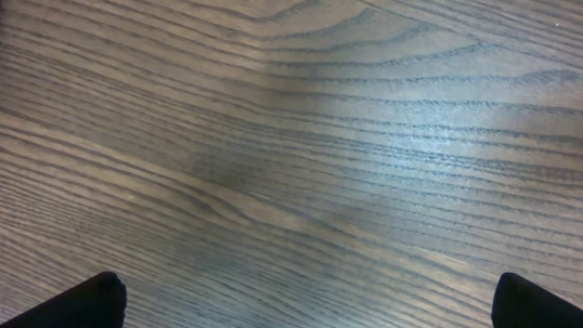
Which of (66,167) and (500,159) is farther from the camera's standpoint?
(66,167)

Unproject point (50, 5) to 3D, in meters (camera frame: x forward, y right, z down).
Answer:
(0.212, -0.142, -0.093)

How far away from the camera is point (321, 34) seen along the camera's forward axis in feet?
0.65

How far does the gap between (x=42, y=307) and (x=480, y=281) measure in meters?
0.20

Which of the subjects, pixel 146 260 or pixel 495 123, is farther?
pixel 146 260

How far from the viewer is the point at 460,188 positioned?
0.637ft

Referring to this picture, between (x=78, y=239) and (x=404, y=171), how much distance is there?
0.20 metres

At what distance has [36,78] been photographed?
21.5 centimetres

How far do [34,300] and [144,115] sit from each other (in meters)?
0.14

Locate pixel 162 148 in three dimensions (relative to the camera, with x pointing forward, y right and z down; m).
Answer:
(0.209, -0.076, -0.009)

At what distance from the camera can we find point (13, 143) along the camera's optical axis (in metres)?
0.22

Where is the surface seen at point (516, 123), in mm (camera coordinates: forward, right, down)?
(190, 125, -22)

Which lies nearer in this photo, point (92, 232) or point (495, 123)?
point (495, 123)

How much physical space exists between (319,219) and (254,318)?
0.236ft

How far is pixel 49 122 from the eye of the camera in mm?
215

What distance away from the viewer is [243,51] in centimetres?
20.2

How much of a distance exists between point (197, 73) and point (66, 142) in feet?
0.30

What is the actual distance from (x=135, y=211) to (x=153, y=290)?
1.94 inches

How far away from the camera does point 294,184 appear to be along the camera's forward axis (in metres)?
0.20

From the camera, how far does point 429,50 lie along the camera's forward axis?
19.2 cm

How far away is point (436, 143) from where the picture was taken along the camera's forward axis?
194 millimetres
